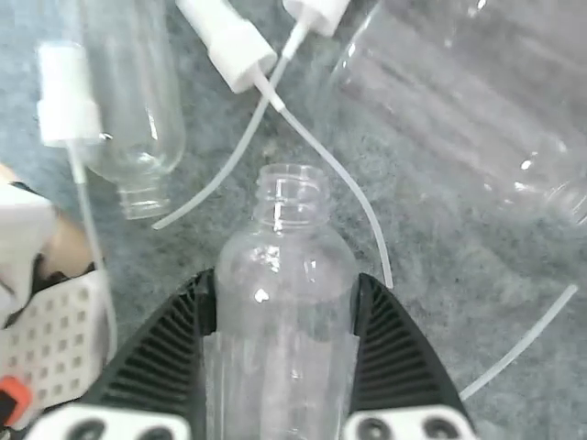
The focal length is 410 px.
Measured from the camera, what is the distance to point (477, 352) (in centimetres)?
17.9

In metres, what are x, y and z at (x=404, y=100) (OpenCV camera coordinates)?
(0.043, -0.051, 0.175)

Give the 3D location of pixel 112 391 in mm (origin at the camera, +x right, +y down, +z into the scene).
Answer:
(-38, 34, 82)

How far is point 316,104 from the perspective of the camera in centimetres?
17.8

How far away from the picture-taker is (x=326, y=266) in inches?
4.84

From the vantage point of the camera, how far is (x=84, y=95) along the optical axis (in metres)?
0.17

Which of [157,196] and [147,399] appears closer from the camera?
[147,399]

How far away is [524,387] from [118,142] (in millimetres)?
206

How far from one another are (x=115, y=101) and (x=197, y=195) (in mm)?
55

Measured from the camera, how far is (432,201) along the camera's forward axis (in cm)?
17.7

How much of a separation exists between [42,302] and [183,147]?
0.09 metres

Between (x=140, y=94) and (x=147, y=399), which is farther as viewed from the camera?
(x=140, y=94)

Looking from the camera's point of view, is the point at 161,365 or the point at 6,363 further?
the point at 6,363

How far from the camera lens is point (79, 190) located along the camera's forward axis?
7.56 inches

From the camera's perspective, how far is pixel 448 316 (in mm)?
180

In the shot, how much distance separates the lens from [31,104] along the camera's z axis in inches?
7.48

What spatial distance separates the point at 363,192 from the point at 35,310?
0.15 meters

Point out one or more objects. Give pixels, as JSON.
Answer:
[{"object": "larger clear bottle", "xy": [458, 100]}, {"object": "clear uncapped bottle", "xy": [283, 274]}]
